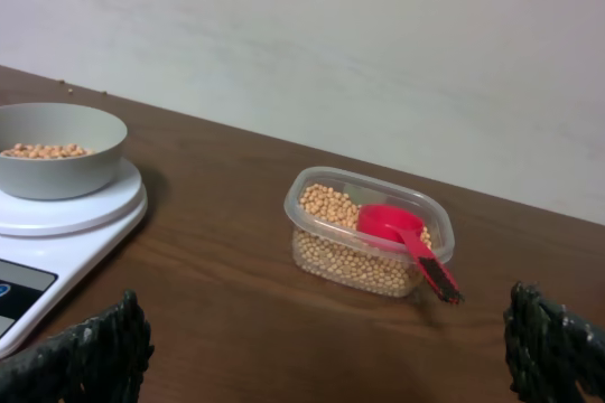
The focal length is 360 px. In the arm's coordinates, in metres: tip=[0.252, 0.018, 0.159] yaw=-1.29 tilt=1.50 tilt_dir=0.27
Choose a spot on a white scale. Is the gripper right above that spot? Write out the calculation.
White scale: pixel (38, 241)
Going straight down, the gripper lands: below the image
Offset right in the image ≈ -0.204 m
Offset up in the image ≈ 0.168 m
Image right, in the arm's axes = (cos(yaw), sin(yaw)) = (cos(-1.29), sin(-1.29)) = (0.277, -0.961)
Image up, in the arm's axes = (-sin(yaw), cos(yaw)) = (0.961, 0.277)
Move = offset right · image right + offset up · image up = -0.204 · (0.277, -0.961) + 0.168 · (0.961, 0.277) = (0.105, 0.243) m
New position = tip + move = (0.252, 0.018) + (0.105, 0.243) = (0.357, 0.261) m
Length of the move = √(0.105² + 0.243²) = 0.265 m
Lined up (within 0.02 m)? 0.265 ≥ 0.02, so no
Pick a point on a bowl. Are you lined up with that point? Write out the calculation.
Bowl: pixel (28, 123)
Going straight down, the gripper lands: below the image
Offset right in the image ≈ -0.270 m
Offset up in the image ≈ 0.266 m
Image right, in the arm's axes = (cos(yaw), sin(yaw)) = (cos(-1.29), sin(-1.29)) = (0.277, -0.961)
Image up, in the arm's axes = (-sin(yaw), cos(yaw)) = (0.961, 0.277)
Move = offset right · image right + offset up · image up = -0.270 · (0.277, -0.961) + 0.266 · (0.961, 0.277) = (0.181, 0.333) m
New position = tip + move = (0.252, 0.018) + (0.181, 0.333) = (0.433, 0.351) m
Length of the move = √(0.181² + 0.333²) = 0.379 m
Lined up (within 0.02 m)? 0.379 ≥ 0.02, so no
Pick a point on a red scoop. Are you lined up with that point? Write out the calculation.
Red scoop: pixel (387, 222)
Going straight down, the gripper lands: below the image
Offset right in the image ≈ 0.082 m
Offset up in the image ≈ 0.230 m
Image right, in the arm's axes = (cos(yaw), sin(yaw)) = (cos(-1.29), sin(-1.29)) = (0.277, -0.961)
Image up, in the arm's axes = (-sin(yaw), cos(yaw)) = (0.961, 0.277)
Move = offset right · image right + offset up · image up = 0.082 · (0.277, -0.961) + 0.230 · (0.961, 0.277) = (0.244, -0.015) m
New position = tip + move = (0.252, 0.018) + (0.244, -0.015) = (0.496, 0.003) m
Length of the move = √(0.244² + (-0.015)²) = 0.244 m
Lined up (within 0.02 m)? 0.244 ≥ 0.02, so no
